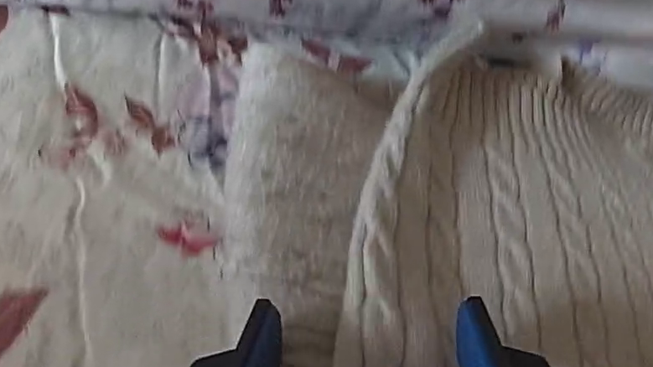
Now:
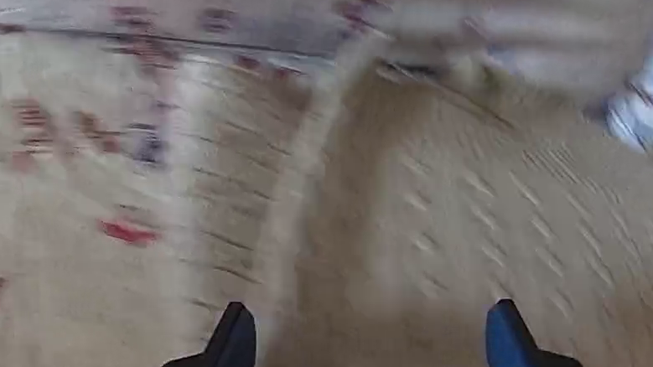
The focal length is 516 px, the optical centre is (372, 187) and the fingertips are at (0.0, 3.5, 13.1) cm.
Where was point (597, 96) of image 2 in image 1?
out of view
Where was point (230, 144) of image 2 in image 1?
[299, 142]
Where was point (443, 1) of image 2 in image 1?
out of view
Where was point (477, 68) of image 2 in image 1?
[559, 63]
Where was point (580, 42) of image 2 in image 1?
out of view
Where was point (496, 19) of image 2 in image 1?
[581, 13]
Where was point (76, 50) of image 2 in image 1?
[129, 34]
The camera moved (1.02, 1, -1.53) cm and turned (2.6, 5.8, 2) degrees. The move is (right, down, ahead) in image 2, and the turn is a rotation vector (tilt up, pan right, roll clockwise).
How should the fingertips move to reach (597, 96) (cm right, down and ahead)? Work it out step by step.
In image 1: out of view, so can't triangulate
Depth by eye ≈ 31.5 cm
Right of the camera ≈ 14.9 cm
Down from the camera ≈ -6.0 cm
From the fingertips = (right, down, depth) − fingertips = (14.9, -6.0, 31.5) − (0.0, 3.5, 13.1) = (14.9, -9.5, 18.4) cm
Between the fingers? no
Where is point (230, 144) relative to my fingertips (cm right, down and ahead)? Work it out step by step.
In image 1: (299, 142)
Lens distortion: small
With the camera's turn undone = (299, 142) rotated by (-2.6, -5.8, -2) degrees = (244, 168)
Disparity in y = 168 − 144 = 24 px
Pixels from centre = 168 − 187 = -19 px
Depth = (focal length × move down − pixels from centre × move ahead) / disparity = (516 × 1 − (-19) × (-1.53)) / 24 = (516 − 29.07) / 24 = 486.93 / 24 = 20.3 cm
Right of the camera = (x − centre x) × depth / focal length = (230 − 372) × 20.3 / 516 = -5.6 cm
Down from the camera = (y − centre y) × depth / focal length = (144 − 187) × 20.3 / 516 = -1.7 cm
From the fingertips = (right, down, depth) − fingertips = (-5.6, -1.7, 20.3) − (0.0, 3.5, 13.1) = (-5.6, -5.2, 7.2) cm
Between the fingers? no
